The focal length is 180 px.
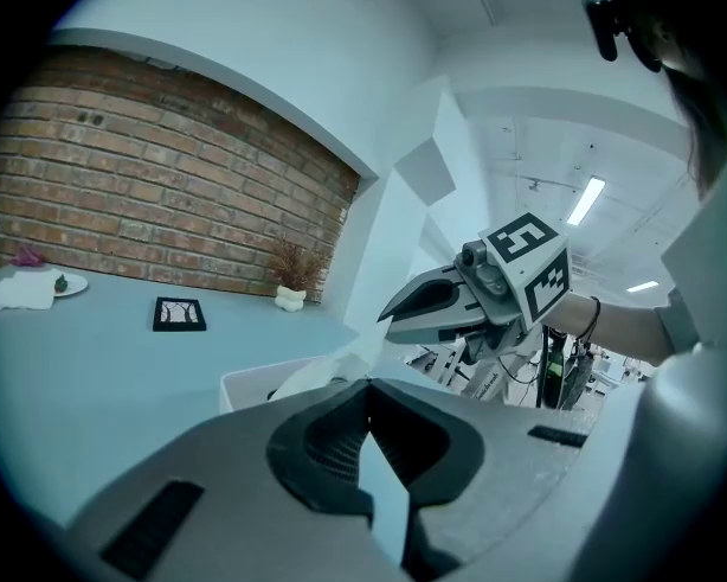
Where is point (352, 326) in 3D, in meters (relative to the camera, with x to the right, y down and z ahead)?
(-0.055, 0.172, 0.852)

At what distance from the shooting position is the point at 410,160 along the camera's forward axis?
71.5cm

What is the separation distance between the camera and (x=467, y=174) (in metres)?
1.564

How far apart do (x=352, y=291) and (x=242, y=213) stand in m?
0.533

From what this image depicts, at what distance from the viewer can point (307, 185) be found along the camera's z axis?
680mm

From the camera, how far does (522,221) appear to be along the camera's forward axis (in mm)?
129

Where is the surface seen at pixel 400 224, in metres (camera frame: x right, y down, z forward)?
(0.194, -0.346, 0.889)

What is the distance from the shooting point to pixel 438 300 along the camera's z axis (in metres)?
0.198

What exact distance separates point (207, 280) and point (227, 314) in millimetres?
224

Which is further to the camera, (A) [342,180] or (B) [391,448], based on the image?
(A) [342,180]

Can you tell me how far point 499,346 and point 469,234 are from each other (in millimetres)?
2379

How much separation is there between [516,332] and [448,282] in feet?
0.277

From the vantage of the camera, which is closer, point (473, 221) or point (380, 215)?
point (380, 215)

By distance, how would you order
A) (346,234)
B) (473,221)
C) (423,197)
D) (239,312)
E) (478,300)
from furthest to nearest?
(473,221) > (423,197) > (346,234) > (239,312) > (478,300)

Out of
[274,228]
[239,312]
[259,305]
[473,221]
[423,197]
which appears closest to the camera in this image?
[239,312]

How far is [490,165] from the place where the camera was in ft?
6.757

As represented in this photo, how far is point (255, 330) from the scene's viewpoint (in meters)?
0.411

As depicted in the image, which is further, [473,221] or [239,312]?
[473,221]

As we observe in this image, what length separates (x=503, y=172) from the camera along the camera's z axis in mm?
2055

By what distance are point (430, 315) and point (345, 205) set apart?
84.1 cm

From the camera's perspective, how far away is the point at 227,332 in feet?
1.141

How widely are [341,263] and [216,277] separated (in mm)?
533

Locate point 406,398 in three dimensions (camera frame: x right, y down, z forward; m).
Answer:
(0.021, 0.053, 0.078)
